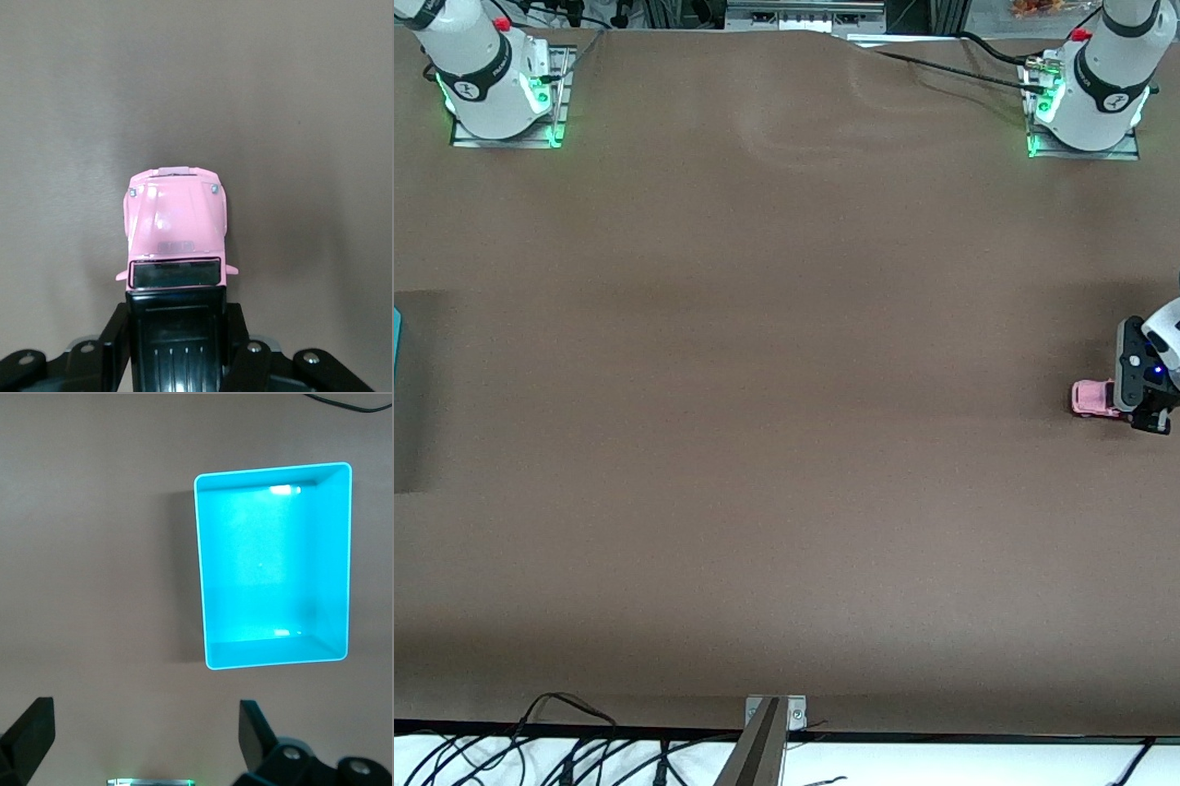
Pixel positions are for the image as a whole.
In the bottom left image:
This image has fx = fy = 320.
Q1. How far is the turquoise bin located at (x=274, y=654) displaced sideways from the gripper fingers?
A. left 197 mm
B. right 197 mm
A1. B

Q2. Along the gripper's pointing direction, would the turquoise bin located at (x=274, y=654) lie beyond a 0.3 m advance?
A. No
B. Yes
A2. B

